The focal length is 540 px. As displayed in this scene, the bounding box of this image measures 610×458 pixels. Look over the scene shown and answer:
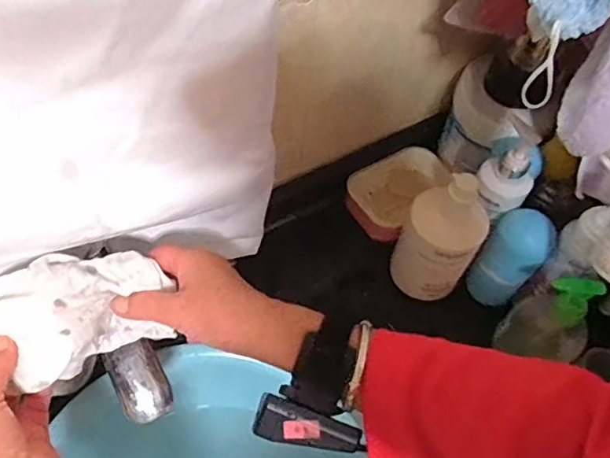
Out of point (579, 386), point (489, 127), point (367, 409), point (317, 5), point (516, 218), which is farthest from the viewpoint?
point (489, 127)

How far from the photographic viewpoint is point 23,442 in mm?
303

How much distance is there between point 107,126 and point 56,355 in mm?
158

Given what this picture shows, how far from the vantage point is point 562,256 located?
1.739 ft

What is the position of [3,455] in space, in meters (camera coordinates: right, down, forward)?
(-0.167, 0.125, 0.286)

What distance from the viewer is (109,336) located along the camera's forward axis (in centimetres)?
39.5

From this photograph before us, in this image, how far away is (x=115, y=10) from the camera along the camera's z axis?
0.285m

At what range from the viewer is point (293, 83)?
52.8 centimetres

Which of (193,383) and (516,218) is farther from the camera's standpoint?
(193,383)

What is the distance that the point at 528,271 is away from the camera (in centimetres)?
54.3

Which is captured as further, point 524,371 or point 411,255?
point 411,255

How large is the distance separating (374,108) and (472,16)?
160 millimetres

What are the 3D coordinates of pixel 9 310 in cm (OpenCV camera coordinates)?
(-19.7, 5.4, 34.5)

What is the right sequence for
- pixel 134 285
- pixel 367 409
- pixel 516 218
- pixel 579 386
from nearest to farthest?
pixel 579 386, pixel 367 409, pixel 134 285, pixel 516 218

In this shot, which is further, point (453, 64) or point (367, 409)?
point (453, 64)

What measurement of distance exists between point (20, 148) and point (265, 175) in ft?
0.714

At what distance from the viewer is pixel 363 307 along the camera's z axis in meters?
0.625

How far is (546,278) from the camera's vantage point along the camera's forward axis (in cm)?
55.9

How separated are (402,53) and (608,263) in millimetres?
291

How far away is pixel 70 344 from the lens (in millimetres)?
351

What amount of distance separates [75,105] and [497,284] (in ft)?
1.443

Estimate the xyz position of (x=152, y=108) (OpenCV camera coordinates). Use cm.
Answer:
(-10.6, -8.4, 36.6)

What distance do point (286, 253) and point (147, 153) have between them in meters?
0.266
